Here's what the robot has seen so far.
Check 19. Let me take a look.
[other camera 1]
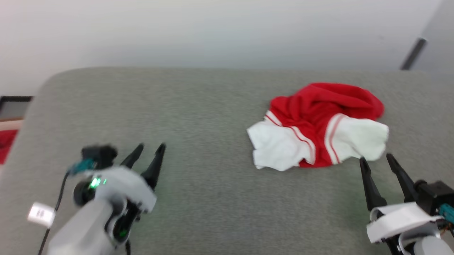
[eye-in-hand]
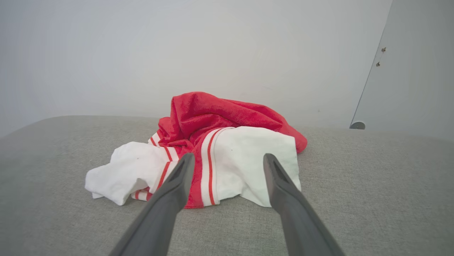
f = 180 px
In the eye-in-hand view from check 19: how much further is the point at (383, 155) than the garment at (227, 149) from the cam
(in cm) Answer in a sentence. The gap is 6.7 centimeters.
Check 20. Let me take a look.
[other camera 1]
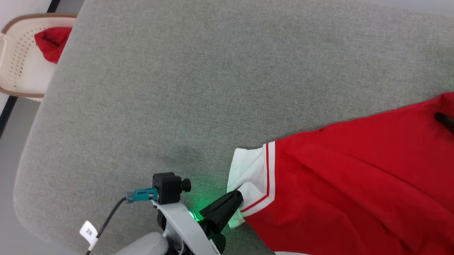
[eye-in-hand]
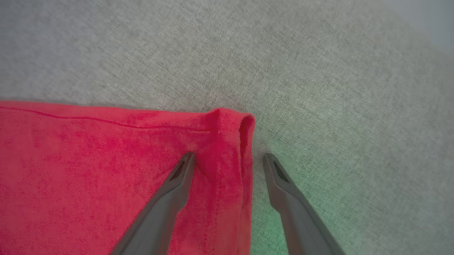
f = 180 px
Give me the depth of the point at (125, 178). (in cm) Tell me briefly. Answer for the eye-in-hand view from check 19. Depth: 21.0 centimeters.
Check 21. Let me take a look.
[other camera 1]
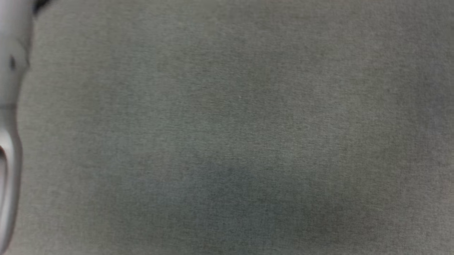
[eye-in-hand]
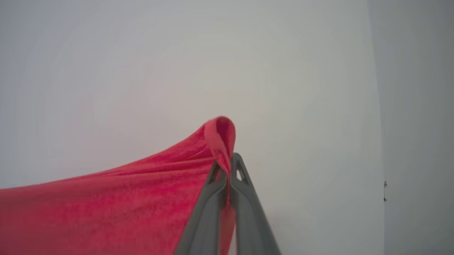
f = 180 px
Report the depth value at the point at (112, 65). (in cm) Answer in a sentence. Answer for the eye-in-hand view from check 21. The depth is 34.3 centimeters.
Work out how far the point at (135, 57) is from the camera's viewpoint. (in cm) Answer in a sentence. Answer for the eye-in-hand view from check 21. I'd say 34.3 centimeters.
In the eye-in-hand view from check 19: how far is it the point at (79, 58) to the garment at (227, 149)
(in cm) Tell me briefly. Roughly 68.9 centimeters.
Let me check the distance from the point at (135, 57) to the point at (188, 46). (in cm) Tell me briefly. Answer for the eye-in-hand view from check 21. Straight line: 10.6 centimeters.
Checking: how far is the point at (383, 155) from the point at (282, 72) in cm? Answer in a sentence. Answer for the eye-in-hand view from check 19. I'd say 31.2 centimeters.
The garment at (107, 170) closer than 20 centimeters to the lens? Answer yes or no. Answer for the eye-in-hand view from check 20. Yes
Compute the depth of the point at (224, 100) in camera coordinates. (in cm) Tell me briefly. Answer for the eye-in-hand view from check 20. Looks like 10.8 centimeters.
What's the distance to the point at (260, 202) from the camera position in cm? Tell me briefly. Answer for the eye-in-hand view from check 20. 9.9 centimeters or so.
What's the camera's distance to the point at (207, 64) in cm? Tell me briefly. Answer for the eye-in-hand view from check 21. 34.7 centimeters from the camera.
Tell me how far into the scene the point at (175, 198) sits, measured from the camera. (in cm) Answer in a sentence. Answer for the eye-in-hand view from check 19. The point at (175, 198) sits about 8.2 centimeters away.
